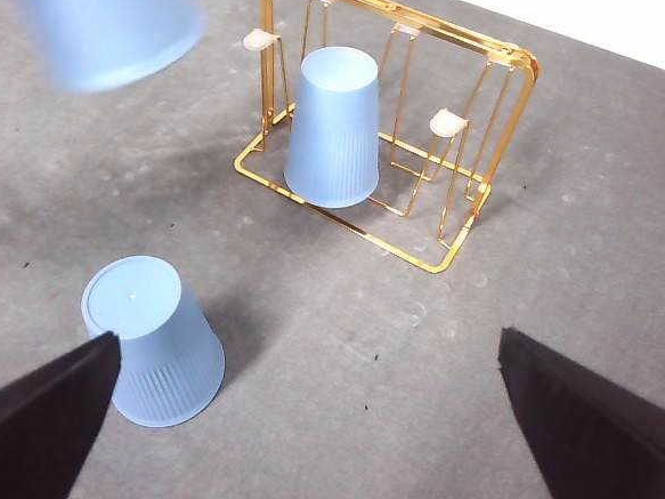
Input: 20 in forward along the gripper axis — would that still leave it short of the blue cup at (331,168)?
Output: Nope.
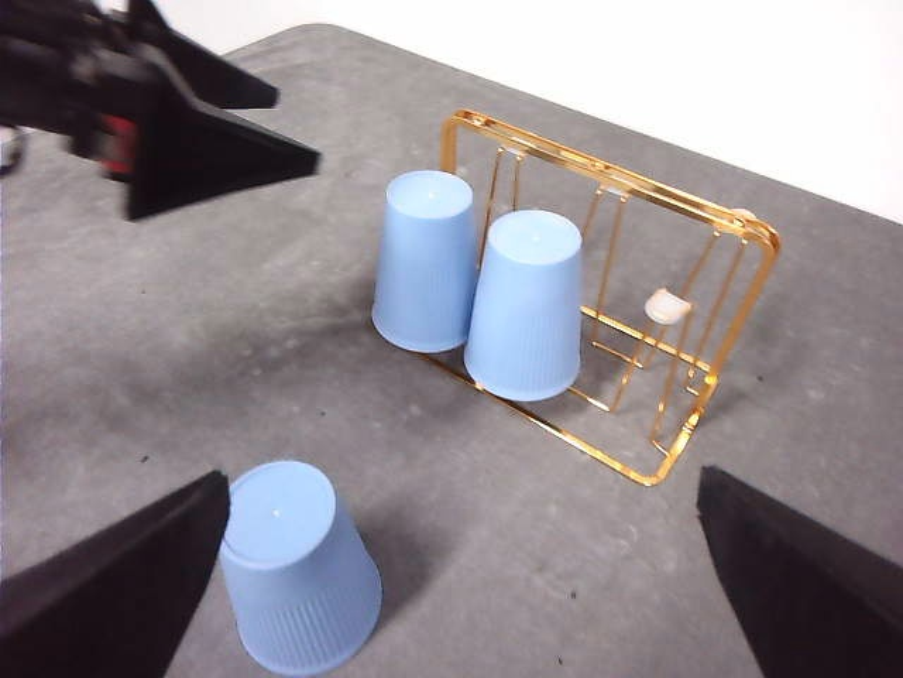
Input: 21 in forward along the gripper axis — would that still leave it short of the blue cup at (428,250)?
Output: Nope.
